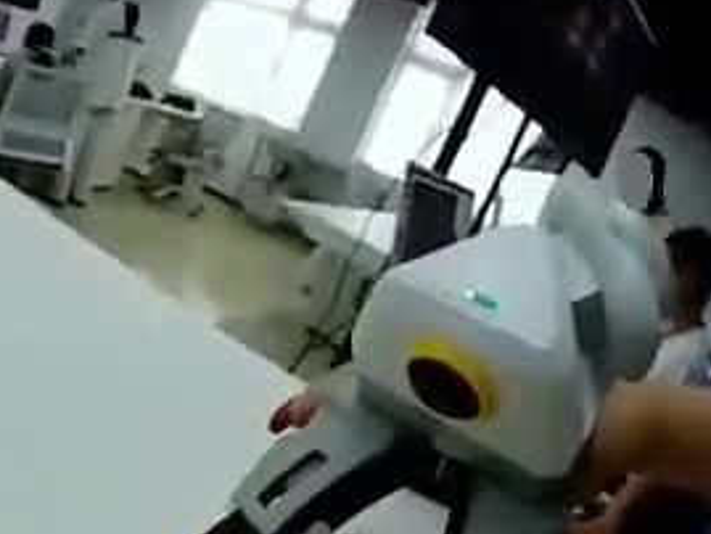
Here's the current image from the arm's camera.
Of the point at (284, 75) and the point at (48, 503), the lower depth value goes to the point at (48, 503).
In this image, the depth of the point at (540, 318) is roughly 13 centimetres.
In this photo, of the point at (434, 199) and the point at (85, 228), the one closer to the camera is the point at (434, 199).
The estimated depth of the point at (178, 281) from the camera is 307 centimetres.
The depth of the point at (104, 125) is 350 centimetres.
